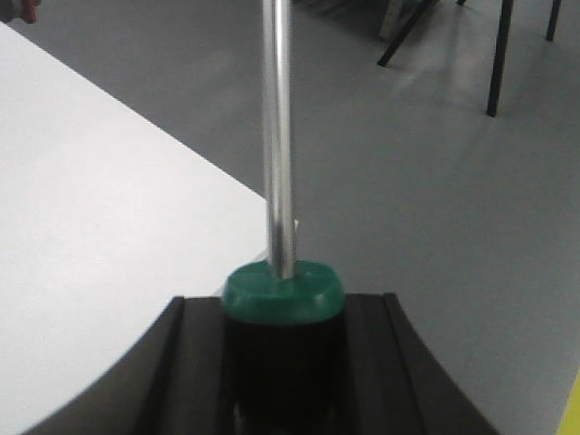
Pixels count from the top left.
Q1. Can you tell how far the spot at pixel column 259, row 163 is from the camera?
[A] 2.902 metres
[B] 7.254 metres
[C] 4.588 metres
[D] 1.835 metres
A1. D

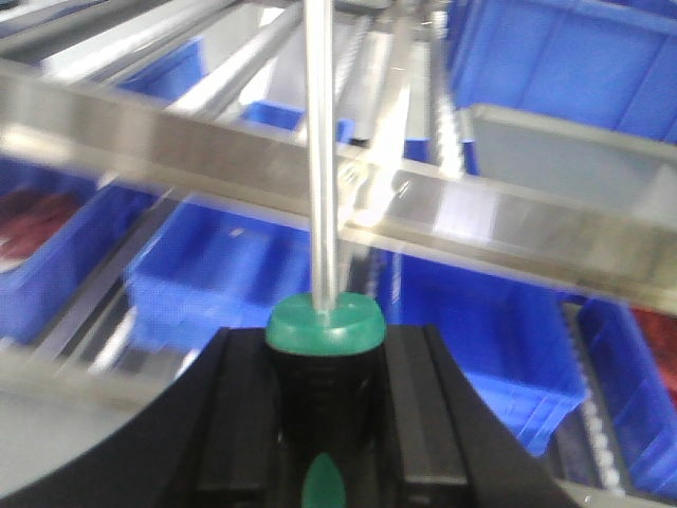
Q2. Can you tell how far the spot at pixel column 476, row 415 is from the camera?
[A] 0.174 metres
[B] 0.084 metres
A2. B

